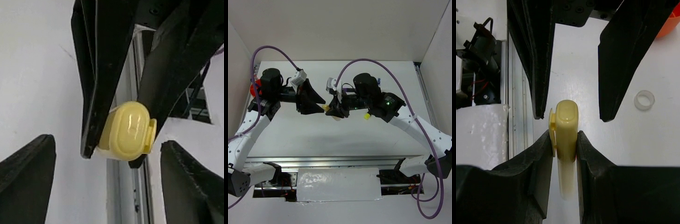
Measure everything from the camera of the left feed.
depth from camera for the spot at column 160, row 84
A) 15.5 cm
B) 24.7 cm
A)
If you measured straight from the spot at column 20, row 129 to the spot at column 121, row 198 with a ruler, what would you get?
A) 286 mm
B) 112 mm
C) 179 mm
C)
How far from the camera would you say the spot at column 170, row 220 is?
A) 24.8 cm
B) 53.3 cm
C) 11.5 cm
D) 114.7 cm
C)
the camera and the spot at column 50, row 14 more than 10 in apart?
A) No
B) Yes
B)
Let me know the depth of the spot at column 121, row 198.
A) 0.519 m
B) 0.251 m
A)
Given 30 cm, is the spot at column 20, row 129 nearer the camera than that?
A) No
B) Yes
A)
